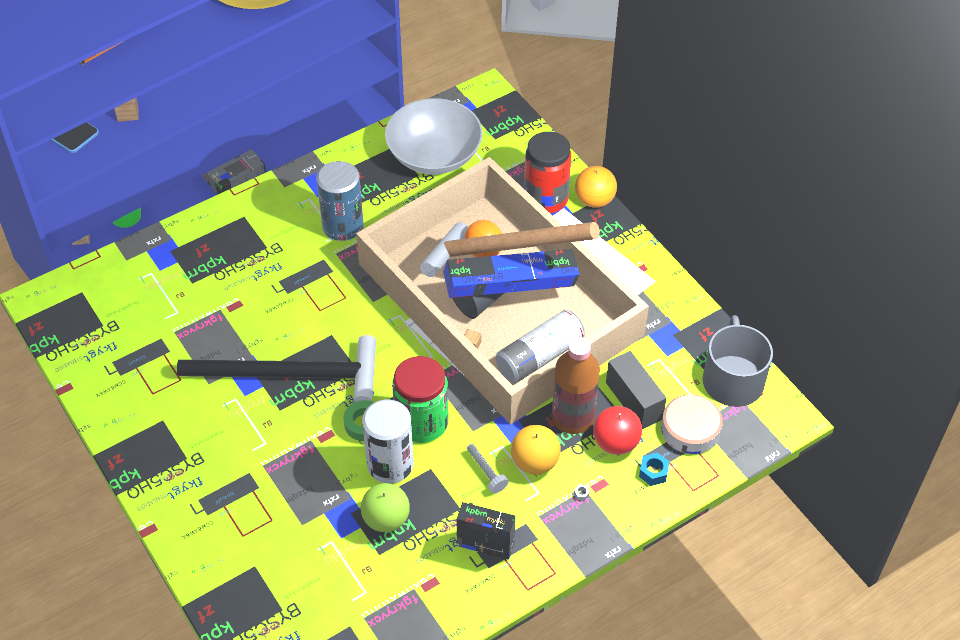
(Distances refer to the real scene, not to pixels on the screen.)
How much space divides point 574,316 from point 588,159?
4.568ft

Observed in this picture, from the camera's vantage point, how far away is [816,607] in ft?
9.49

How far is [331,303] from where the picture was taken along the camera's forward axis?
2336 millimetres

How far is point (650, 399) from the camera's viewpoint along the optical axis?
7.094ft

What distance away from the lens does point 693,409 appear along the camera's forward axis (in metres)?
2.18

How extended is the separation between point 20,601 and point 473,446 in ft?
3.91

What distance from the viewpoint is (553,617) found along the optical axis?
2877 millimetres

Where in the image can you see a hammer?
(500,242)

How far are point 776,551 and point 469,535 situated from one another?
3.616 feet

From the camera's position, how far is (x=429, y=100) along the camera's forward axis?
2529 millimetres

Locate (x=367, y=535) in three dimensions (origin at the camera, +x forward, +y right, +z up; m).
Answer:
(2.093, -0.155, -0.297)

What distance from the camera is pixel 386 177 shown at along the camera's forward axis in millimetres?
2493

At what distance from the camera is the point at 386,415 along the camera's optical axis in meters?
2.07

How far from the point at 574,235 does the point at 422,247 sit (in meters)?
0.34

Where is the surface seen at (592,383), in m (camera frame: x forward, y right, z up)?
(2.103, 0.156, -0.088)

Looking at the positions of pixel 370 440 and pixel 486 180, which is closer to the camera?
pixel 370 440

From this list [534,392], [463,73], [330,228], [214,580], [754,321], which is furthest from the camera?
[463,73]

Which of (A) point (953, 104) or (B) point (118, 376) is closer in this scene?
(A) point (953, 104)

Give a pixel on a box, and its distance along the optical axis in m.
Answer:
[485,530], 2.025 m
